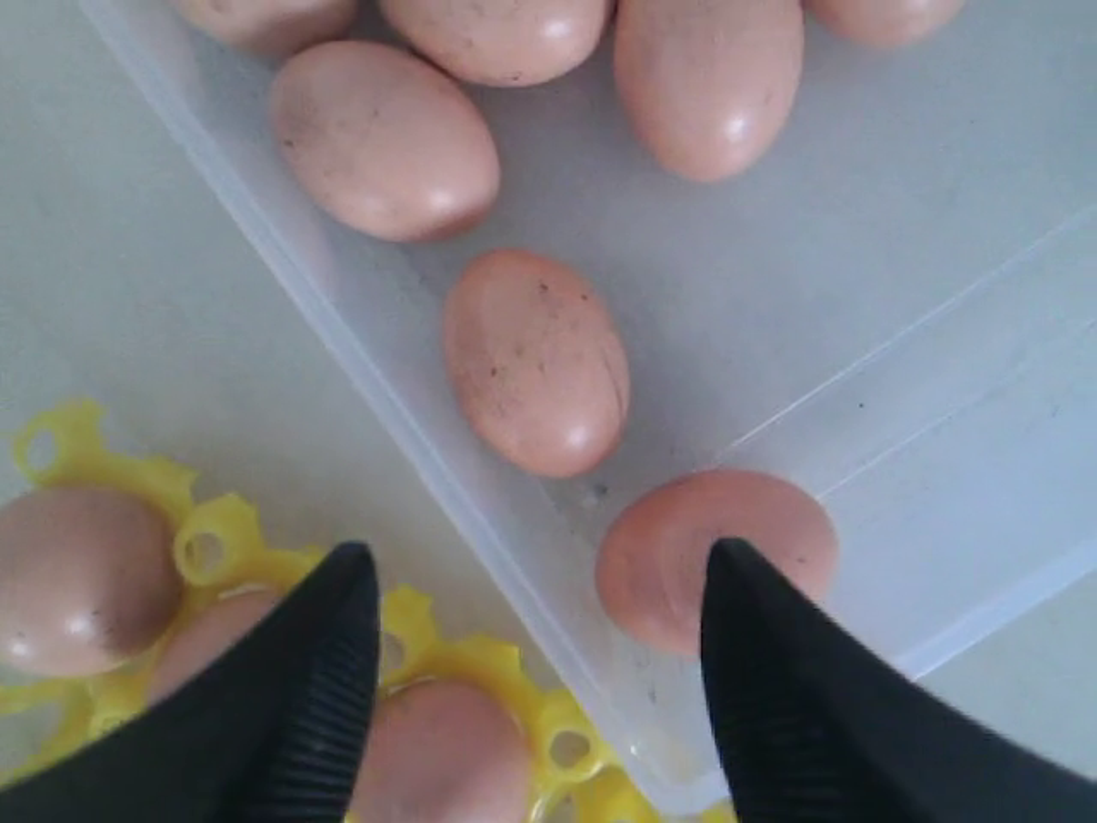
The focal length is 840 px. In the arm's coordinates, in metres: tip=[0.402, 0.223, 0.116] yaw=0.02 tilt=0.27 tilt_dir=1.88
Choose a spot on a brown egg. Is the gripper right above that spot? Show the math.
Brown egg: pixel (653, 561)
Going straight down, the gripper lands at: (563, 477)
Error right in the image ≈ 0.022 m
Error up in the image ≈ -0.018 m
Image right, in the arm's axes = (cos(yaw), sin(yaw)) = (cos(0.02), sin(0.02)) = (1.000, 0.020)
Image up, in the arm's axes = (-sin(yaw), cos(yaw)) = (-0.020, 1.000)
Move = error right * image right + error up * image up = 0.022 * (1.000, 0.020) + (-0.018) * (-0.020, 1.000) = (0.022, -0.018) m
New position = tip + move = (0.402, 0.223) + (0.022, -0.018) = (0.424, 0.205) m
Distance to move = sqrt(0.022^2 + (-0.018)^2) = 0.028 m
Lined up (within 0.02 m)? 0.028 >= 0.02, so no
